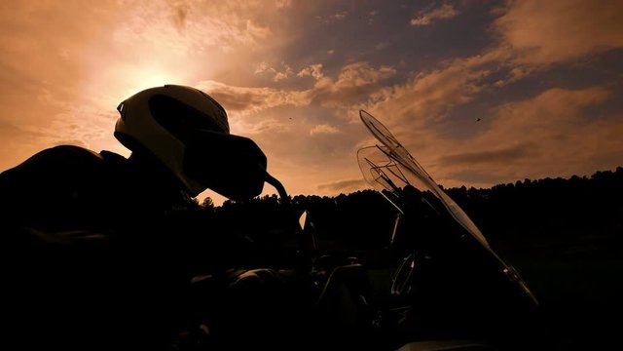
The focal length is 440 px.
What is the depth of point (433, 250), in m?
0.786
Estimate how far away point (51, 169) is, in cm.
74.7
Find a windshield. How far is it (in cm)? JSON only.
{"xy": [410, 182], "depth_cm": 88.7}
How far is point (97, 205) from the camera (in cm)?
78.3
